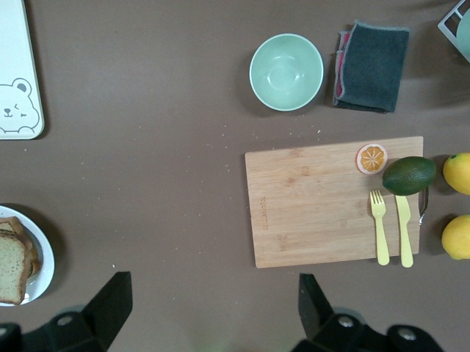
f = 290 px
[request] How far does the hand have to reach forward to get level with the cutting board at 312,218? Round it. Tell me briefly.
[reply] 38 cm from the fingertips.
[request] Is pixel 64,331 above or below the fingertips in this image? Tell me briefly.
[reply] In the image, pixel 64,331 is below the fingertips.
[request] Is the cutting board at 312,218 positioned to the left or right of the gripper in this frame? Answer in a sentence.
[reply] It's right for the cutting board at 312,218.
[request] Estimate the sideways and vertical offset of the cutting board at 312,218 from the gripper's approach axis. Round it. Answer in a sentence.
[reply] The sideways and vertical offset from the gripper's axis to the cutting board at 312,218 is 16 cm to the right and 6 cm down.
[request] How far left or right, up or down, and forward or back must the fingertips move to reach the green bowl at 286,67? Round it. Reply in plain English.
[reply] 10 cm to the right, 21 cm up and 35 cm forward, gripper frame.
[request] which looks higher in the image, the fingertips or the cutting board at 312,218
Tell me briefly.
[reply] In the image, the cutting board at 312,218 appears higher than the fingertips.
